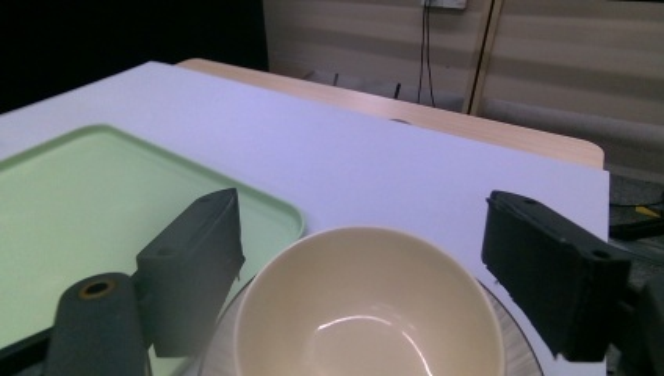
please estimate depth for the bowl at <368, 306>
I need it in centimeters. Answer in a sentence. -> From where the picture was taken, the bowl at <368, 306> is about 21.5 cm away.
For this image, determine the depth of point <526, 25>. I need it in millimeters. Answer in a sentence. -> From where the picture was taken, point <526, 25> is about 1272 mm away.
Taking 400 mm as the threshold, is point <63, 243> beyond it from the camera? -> No.
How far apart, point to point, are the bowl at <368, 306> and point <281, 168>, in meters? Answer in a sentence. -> Measured point to point, the bowl at <368, 306> and point <281, 168> are 0.207 m apart.
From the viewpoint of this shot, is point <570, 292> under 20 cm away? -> Yes.
